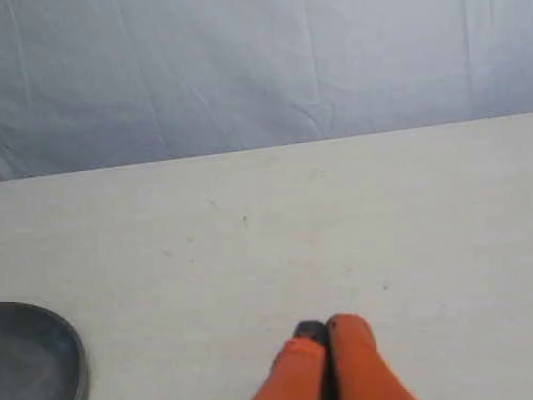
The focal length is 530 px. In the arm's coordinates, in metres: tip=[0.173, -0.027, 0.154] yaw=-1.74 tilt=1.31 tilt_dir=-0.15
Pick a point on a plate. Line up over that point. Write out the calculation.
Plate: pixel (35, 395)
Spot straight below the gripper: below the picture
Error right in the picture ≈ -0.199 m
Error up in the picture ≈ 0.140 m
Picture right, in the arm's axes = (cos(yaw), sin(yaw)) = (cos(-1.74), sin(-1.74)) = (-0.168, -0.986)
Picture up, in the arm's axes = (-sin(yaw), cos(yaw)) = (0.986, -0.168)
Move = error right × picture right + error up × picture up = -0.199 × (-0.168, -0.986) + 0.140 × (0.986, -0.168) = (0.171, 0.173) m
New position = tip + move = (0.173, -0.027) + (0.171, 0.173) = (0.344, 0.146) m
Length of the move = √(0.171² + 0.173²) = 0.243 m
Lined up before moving (within 0.02 m)? 0.243 ≥ 0.02, so no
